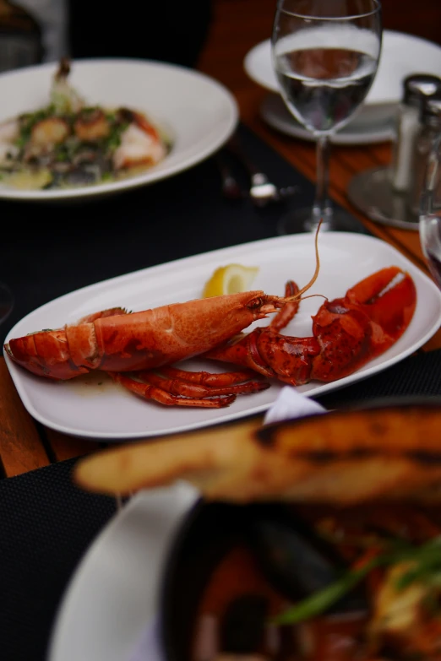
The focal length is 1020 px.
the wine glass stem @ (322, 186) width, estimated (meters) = 0.010
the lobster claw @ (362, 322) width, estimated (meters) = 0.050
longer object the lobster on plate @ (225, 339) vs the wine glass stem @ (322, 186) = lobster on plate
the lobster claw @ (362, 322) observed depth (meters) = 0.721
